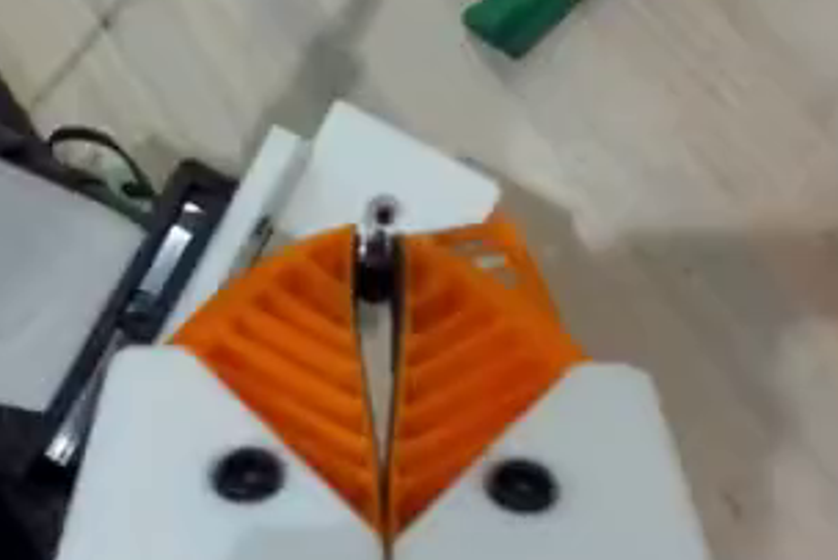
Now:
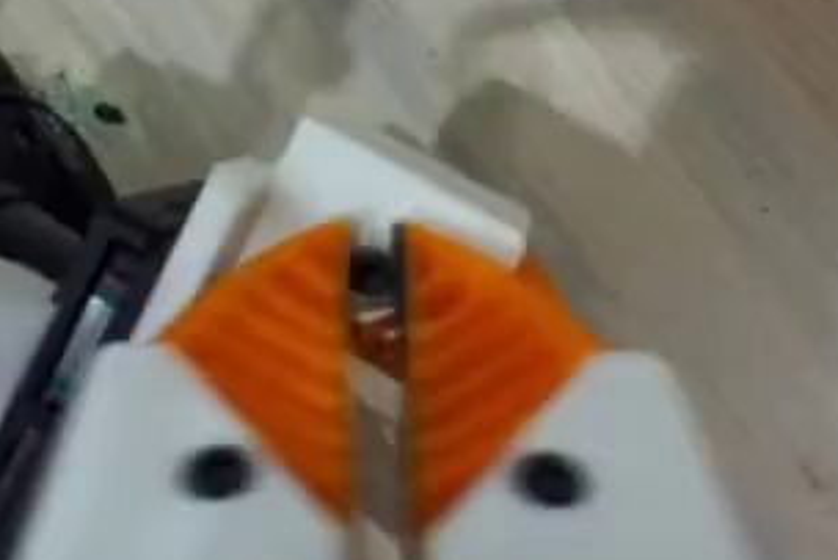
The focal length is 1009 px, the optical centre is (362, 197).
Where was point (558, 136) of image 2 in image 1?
[516, 210]
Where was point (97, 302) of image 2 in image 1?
[178, 231]
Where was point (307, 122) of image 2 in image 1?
[344, 112]
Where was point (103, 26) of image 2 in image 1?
[135, 116]
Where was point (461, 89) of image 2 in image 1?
hidden
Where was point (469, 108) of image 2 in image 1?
hidden
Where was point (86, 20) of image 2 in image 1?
[122, 112]
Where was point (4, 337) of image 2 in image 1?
[109, 258]
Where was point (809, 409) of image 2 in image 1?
[728, 444]
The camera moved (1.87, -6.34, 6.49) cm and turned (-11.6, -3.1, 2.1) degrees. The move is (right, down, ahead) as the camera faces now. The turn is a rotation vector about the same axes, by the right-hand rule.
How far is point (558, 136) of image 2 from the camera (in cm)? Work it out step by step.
Match in image 1: (516, 210)
Lens distortion: small
Without the rotation = (516, 210) rotated by (11.6, 3.1, -2.1) degrees = (573, -4)
Shift in y = -4 − 136 = -140 px
Pixels from centre = -4 − 197 = -201 px
Depth = (focal length × move down − pixels from centre × move ahead) / shift = (1009 × (-6.34) − (-201) × 6.49) / (-140) = (-6397.06 − (-1304.49)) / (-140) = -5092.57 / (-140) = 36.4 cm
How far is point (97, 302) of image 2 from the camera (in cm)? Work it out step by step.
Match in image 1: (178, 231)
Lens distortion: small
Without the rotation = (178, 231) rotated by (11.6, 3.1, -2.1) degrees = (230, 31)
Shift in y = 31 − 302 = -271 px
Pixels from centre = 31 − 197 = -166 px
Depth = (focal length × move down − pixels from centre × move ahead) / shift = (1009 × (-6.34) − (-166) × 6.49) / (-271) = (-6397.06 − (-1077.34)) / (-271) = -5319.72 / (-271) = 19.6 cm
